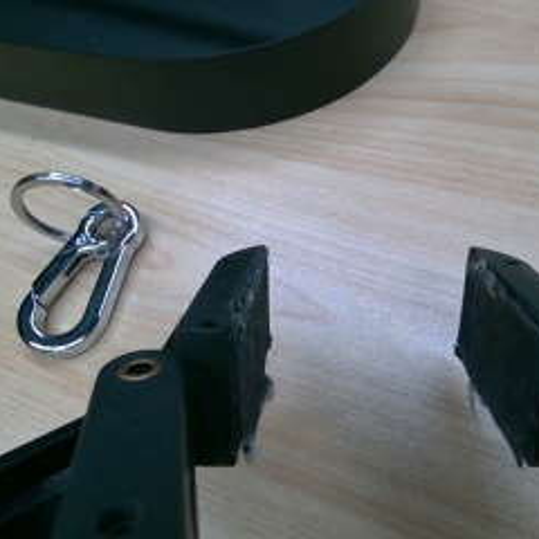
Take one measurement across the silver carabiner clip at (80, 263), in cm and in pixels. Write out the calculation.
Real span ≈ 4.8 cm
Edge pixels: (76, 176), (85, 349)
Apparent span = √((85 − 76)² + (349 − 176)²) = 173 px
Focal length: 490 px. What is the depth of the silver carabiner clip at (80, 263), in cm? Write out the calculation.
Distance = focal length × real span / apparent span = 490 × 4.8 / 173 = 13.6 cm
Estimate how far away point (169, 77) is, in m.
0.151
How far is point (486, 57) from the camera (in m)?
0.177
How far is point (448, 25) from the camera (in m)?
0.188
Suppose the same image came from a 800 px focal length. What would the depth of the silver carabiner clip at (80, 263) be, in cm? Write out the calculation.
Distance = focal length × real span / apparent span = 800 × 4.8 / 173 = 22.2 cm
